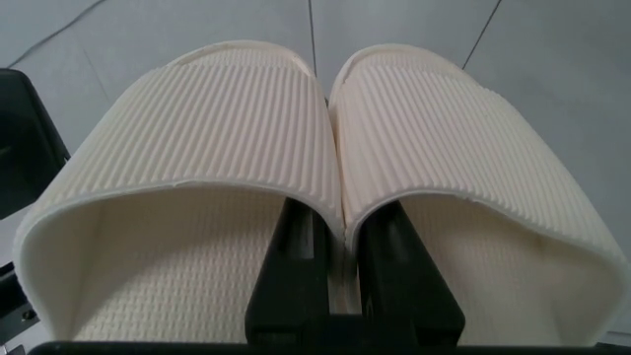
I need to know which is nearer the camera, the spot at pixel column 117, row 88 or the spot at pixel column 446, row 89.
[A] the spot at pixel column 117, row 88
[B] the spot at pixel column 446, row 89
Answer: [B] the spot at pixel column 446, row 89
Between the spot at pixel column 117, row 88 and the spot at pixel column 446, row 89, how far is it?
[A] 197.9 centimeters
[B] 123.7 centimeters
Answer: [B] 123.7 centimeters
